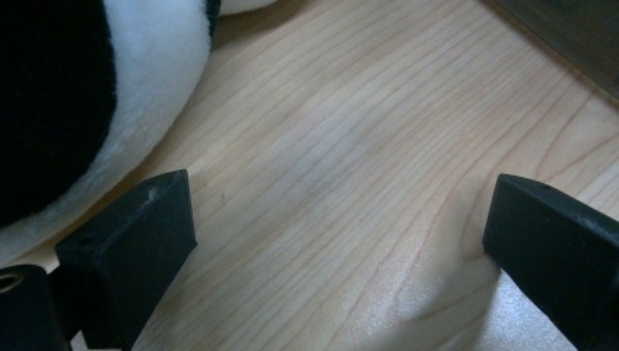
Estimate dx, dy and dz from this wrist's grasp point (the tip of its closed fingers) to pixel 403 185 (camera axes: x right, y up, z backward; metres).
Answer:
(0.022, 0.004, 0.008)

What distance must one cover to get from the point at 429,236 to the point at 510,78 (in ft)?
0.252

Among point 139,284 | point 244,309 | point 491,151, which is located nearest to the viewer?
point 139,284

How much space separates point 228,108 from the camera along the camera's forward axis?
0.118 m

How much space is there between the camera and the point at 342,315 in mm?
88

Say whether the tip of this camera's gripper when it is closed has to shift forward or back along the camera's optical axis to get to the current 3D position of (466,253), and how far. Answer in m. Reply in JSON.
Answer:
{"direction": "back", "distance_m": 0.018}

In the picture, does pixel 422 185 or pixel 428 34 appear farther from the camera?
pixel 428 34

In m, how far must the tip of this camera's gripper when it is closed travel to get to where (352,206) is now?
0.013

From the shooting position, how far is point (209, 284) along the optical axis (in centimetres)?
9.2

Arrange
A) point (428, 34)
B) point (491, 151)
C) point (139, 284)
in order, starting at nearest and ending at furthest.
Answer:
point (139, 284) < point (491, 151) < point (428, 34)

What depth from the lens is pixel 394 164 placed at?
109 millimetres

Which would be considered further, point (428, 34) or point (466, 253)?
point (428, 34)

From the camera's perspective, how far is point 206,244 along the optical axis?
96 millimetres

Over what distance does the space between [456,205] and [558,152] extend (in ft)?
0.148

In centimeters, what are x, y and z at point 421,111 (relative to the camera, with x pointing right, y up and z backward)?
(4.2, 2.4, -11.8)

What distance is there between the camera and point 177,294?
9.0 cm

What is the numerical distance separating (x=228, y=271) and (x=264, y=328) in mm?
19

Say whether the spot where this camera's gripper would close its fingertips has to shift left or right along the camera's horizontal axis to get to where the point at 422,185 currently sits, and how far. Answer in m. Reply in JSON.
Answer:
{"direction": "right", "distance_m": 0.028}

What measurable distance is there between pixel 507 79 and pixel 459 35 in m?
0.028

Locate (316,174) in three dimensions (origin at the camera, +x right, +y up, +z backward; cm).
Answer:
(0.2, 0.0, -10.7)

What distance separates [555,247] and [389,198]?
0.046 meters

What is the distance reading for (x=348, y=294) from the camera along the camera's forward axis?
91 mm

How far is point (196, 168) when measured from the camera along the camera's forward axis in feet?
0.352

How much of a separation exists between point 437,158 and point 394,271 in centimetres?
4.2

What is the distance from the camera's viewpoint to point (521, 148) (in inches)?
4.40

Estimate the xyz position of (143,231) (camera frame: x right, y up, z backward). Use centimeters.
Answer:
(-3.5, -1.2, -6.7)

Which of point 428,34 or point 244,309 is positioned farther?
point 428,34
